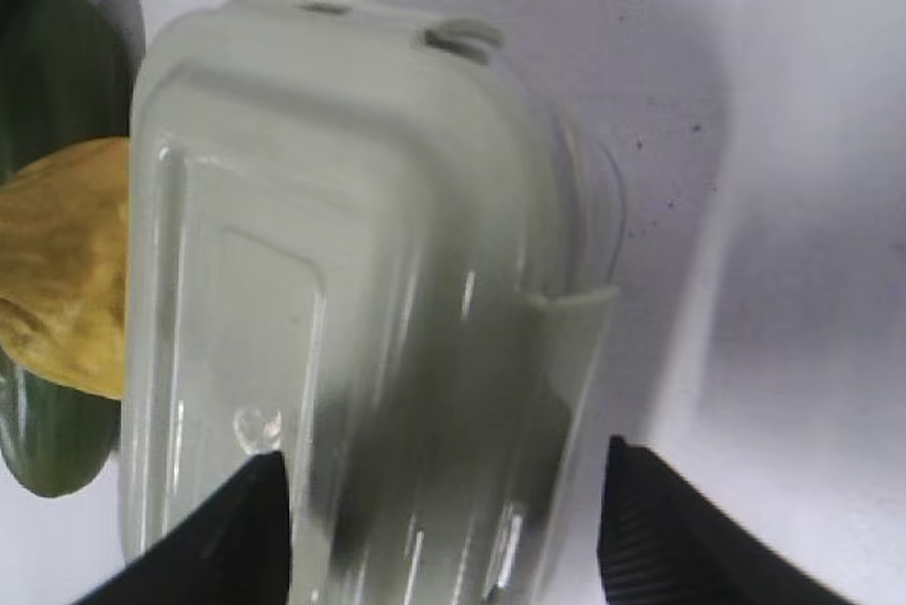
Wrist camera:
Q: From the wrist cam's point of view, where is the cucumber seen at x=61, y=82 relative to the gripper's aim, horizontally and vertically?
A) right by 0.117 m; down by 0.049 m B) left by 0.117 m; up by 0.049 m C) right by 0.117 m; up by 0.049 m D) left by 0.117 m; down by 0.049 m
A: B) left by 0.117 m; up by 0.049 m
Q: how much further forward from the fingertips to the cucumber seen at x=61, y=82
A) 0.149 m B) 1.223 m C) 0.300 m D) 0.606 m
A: A) 0.149 m
